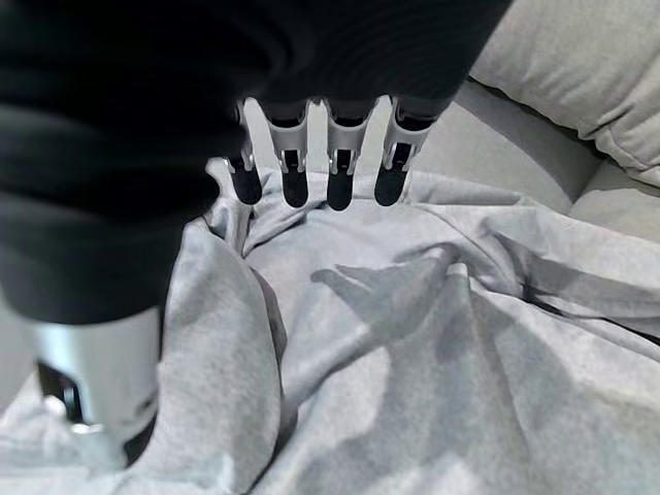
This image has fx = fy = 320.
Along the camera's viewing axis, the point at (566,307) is 19.8 centimetres out.
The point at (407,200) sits 25.3 centimetres from the camera.
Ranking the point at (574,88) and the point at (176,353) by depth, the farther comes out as the point at (574,88).
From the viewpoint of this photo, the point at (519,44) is 32.4 centimetres away.
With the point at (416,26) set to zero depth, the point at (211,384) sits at 6.3 centimetres.
